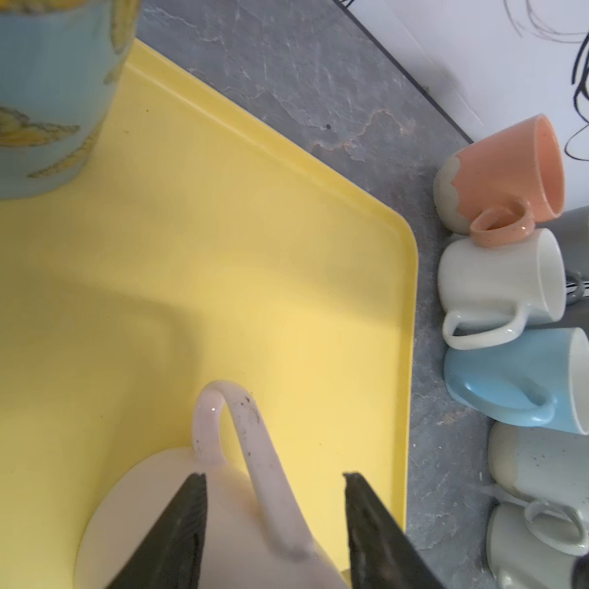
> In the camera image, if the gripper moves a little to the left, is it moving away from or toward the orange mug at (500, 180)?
away from
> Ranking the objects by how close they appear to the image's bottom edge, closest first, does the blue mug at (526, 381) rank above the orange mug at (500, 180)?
yes
